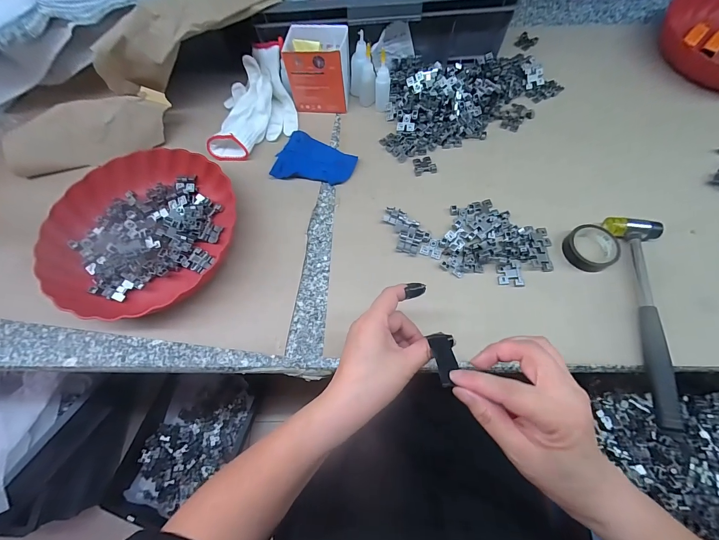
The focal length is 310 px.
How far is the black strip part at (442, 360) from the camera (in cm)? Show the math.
Edges: (435, 333), (453, 386)
Actual size across the view ≈ 4.6 cm
Size in pixels = √((453 - 435)² + (386 - 333)²) = 56 px
Depth = focal length · actual size / size in pixels = 310 · 4.6 / 56 = 25.5 cm
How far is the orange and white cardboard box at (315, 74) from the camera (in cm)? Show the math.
Edges: (315, 24), (315, 113)
Actual size across the view ≈ 14.1 cm
Size in pixels = 113 - 24 = 89 px
Depth = focal length · actual size / size in pixels = 310 · 14.1 / 89 = 49.1 cm
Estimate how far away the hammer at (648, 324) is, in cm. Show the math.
Edges: (619, 216), (680, 432)
Actual size across the view ≈ 26.2 cm
Size in pixels = √((680 - 619)² + (432 - 216)²) = 224 px
Depth = focal length · actual size / size in pixels = 310 · 26.2 / 224 = 36.3 cm
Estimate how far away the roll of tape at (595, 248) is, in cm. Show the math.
Edges: (561, 248), (620, 248)
Actual size across the view ≈ 7.6 cm
Size in pixels = 620 - 561 = 59 px
Depth = focal length · actual size / size in pixels = 310 · 7.6 / 59 = 39.9 cm
